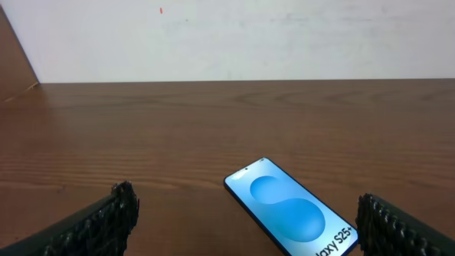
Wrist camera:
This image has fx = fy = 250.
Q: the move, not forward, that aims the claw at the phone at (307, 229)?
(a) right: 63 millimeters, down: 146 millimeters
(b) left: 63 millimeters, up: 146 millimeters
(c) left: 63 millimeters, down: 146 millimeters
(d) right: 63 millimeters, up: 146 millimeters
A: a
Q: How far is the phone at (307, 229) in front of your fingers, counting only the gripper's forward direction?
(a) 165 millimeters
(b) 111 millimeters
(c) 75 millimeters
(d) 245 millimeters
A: b
